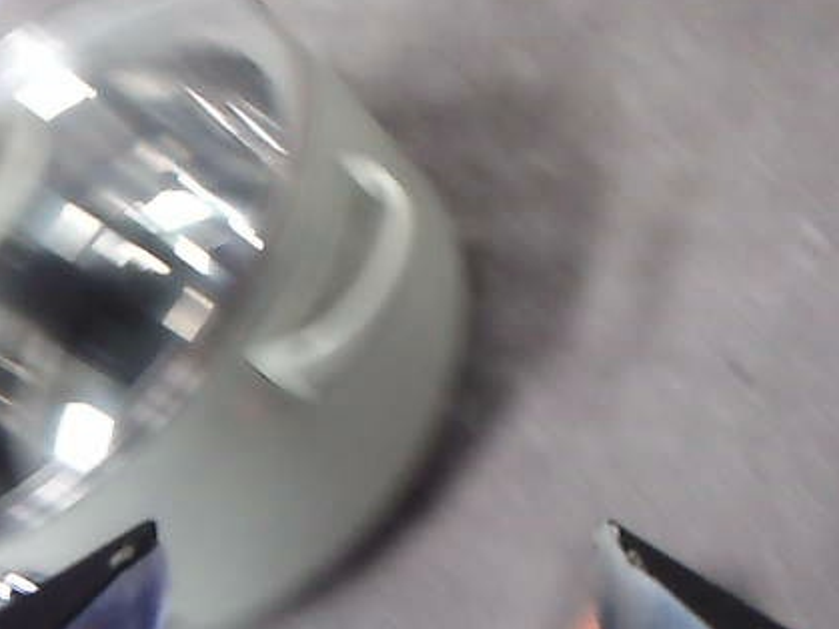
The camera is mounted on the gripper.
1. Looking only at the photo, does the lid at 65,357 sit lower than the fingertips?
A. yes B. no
B.
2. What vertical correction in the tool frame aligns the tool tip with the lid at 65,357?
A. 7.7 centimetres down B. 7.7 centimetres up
A.
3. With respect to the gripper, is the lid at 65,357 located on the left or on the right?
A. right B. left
B.
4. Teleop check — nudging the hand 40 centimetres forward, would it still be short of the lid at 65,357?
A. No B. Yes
A.
